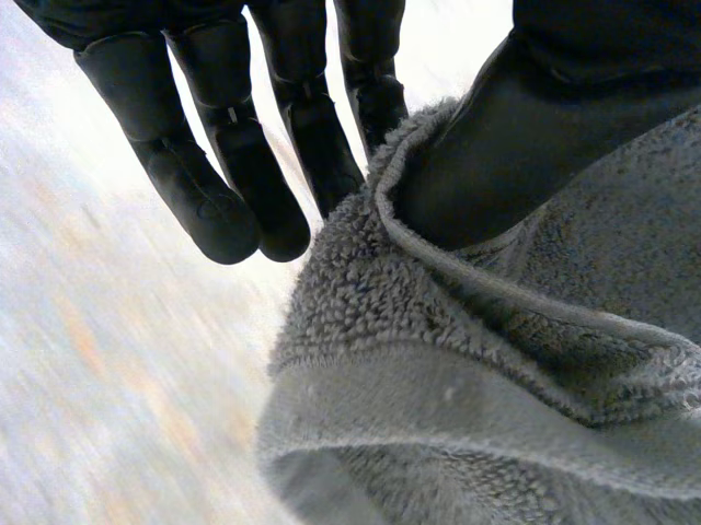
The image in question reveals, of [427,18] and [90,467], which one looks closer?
[90,467]

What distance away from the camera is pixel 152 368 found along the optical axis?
0.488 m

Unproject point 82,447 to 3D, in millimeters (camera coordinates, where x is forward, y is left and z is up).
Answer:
(453, 286, -194)

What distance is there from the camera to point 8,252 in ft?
1.637

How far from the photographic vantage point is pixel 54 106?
0.559 meters

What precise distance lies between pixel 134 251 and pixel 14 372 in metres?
0.178

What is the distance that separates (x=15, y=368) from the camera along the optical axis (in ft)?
1.528

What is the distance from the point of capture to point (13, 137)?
21.28 inches

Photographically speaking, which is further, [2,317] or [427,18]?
[427,18]

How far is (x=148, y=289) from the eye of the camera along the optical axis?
1.675 feet

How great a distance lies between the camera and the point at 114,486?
446 mm

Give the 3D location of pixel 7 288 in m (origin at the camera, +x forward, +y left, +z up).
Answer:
(0.489, 0.396, -0.025)

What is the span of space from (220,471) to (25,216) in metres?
0.384

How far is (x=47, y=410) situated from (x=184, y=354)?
149 mm

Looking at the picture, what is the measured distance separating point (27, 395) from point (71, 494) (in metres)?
0.116

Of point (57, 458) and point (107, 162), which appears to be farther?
point (107, 162)

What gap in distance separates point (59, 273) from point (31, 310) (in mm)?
49

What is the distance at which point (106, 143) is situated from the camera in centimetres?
55.5

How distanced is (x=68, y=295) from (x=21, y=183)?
6.35 inches

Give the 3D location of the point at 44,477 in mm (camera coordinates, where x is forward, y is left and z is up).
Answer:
(440, 317, -219)

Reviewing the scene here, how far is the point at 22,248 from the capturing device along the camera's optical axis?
19.82 inches
